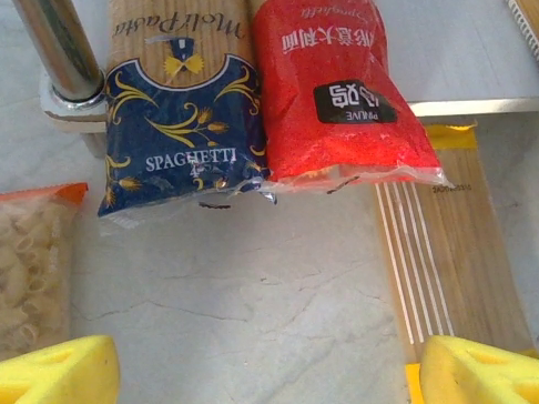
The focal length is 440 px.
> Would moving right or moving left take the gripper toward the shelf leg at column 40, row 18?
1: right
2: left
2
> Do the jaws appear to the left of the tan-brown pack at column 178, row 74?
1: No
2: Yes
1
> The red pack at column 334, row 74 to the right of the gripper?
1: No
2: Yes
2
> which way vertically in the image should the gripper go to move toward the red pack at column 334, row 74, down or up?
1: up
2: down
1
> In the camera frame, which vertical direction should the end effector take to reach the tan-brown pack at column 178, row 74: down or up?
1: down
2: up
2
